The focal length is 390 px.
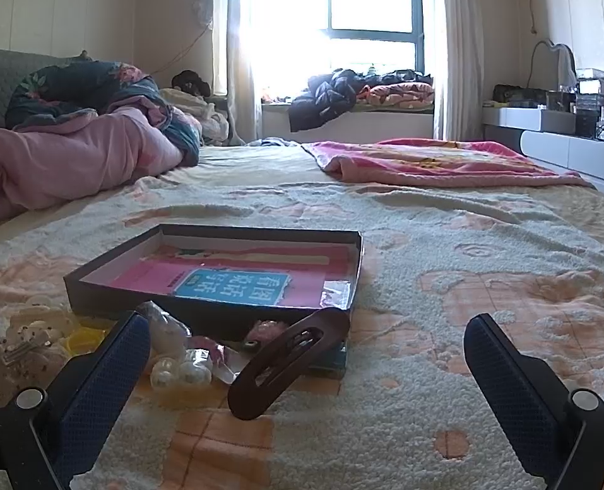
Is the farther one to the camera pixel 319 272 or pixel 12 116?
pixel 12 116

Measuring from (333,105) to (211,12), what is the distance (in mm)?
1216

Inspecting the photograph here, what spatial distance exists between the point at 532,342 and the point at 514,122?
2.56 m

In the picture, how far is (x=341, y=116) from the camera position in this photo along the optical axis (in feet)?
9.45

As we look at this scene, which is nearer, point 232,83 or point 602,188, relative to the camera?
point 602,188

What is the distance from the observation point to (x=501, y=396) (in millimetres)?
83

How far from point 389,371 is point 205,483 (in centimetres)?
15.7

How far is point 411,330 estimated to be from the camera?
340 mm

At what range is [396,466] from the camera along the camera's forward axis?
0.635ft

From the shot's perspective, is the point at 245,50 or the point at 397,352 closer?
the point at 397,352

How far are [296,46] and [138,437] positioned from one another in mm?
3510

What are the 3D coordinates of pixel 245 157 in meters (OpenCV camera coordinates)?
(-0.231, -0.354, 1.535)

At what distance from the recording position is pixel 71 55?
1.92 m

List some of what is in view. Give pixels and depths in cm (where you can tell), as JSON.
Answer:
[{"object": "pink blanket", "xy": [437, 168]}, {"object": "brown oval barrette", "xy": [289, 362], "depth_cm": 25.1}, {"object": "shallow dark box", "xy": [197, 308], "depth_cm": 32.5}]

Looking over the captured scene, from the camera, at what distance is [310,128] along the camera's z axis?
291.0 centimetres

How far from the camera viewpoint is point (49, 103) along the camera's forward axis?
1120 millimetres

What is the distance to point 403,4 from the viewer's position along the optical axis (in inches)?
121.29

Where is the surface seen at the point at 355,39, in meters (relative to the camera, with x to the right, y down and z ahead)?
(0.495, -1.880, 3.184)
